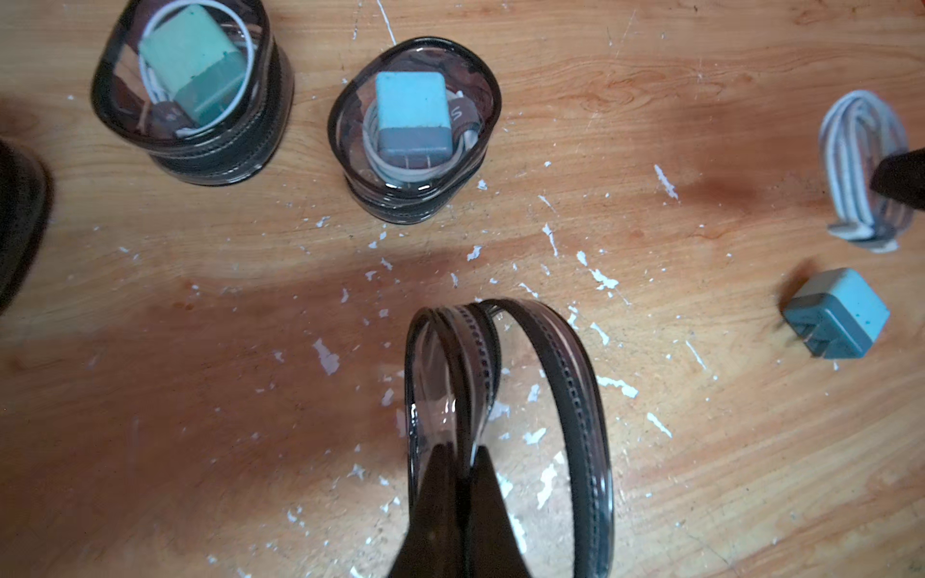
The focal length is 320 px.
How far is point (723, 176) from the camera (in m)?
0.248
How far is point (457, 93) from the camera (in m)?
0.195
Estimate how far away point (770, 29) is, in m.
0.292
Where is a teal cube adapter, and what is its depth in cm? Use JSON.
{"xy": [194, 59], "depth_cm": 16.7}
